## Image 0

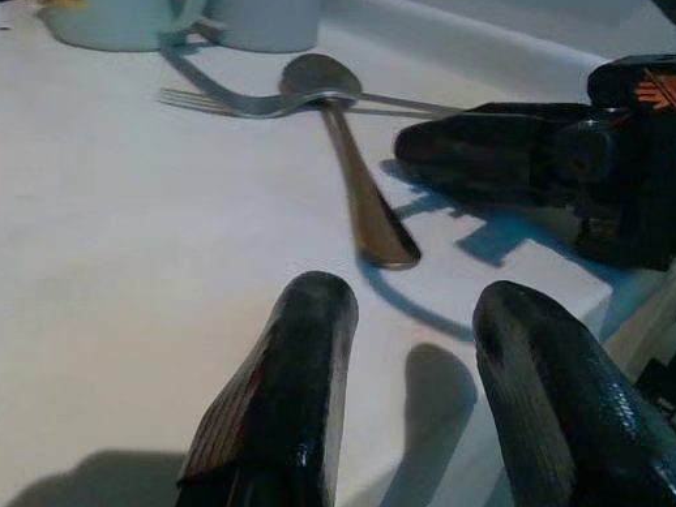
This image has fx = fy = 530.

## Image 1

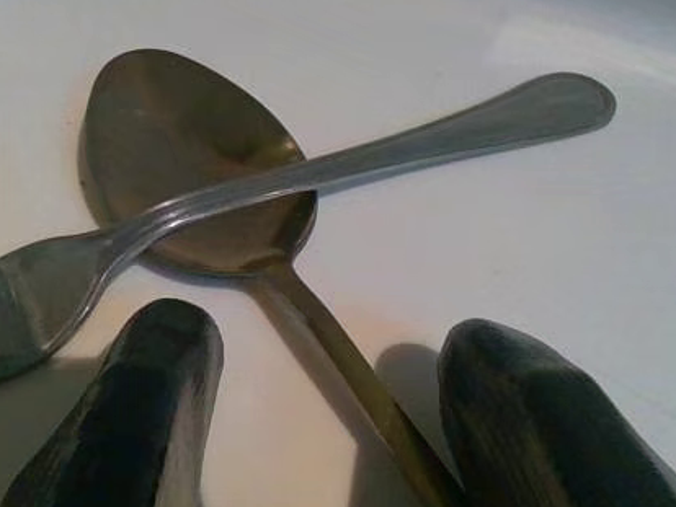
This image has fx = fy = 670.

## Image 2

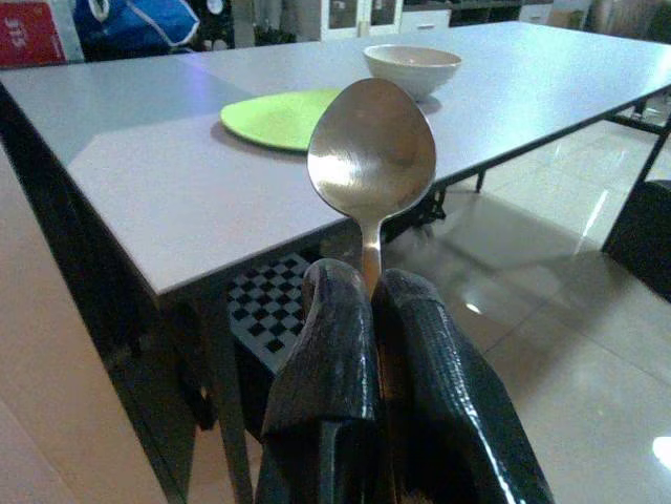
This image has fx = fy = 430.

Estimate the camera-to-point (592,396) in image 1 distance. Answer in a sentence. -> It's roughly 0.08m from the lens.
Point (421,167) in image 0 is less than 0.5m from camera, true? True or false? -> True.
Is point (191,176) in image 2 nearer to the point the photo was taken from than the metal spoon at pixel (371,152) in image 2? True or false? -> False.
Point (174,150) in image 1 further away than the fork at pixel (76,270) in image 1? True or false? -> True.
